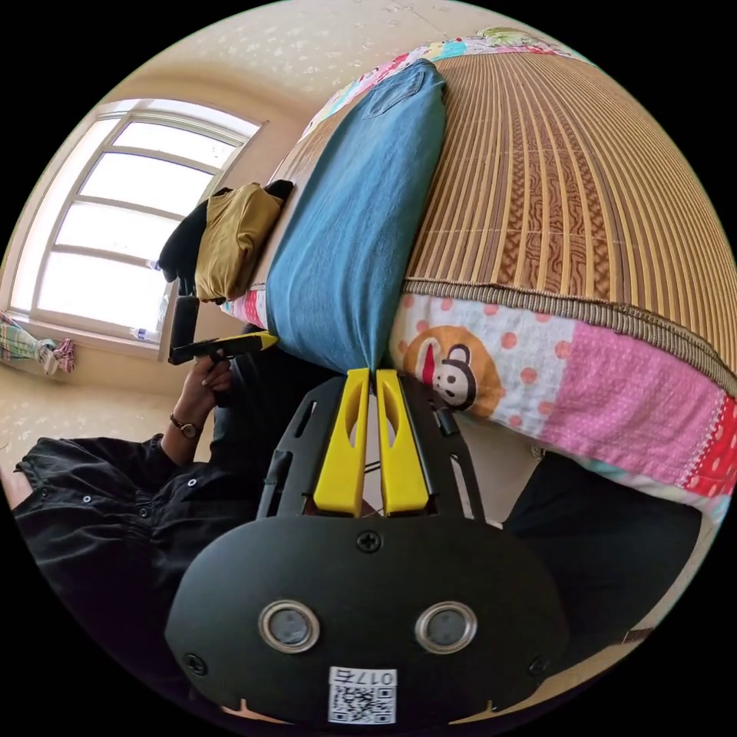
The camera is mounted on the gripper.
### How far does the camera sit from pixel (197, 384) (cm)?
27.6 cm

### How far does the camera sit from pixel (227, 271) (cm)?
40.2 cm

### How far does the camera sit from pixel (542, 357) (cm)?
8.7 cm

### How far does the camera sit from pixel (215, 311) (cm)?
118.0 cm

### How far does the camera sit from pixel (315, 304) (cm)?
20.8 cm

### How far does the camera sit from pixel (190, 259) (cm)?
48.7 cm

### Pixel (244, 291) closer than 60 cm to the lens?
Yes

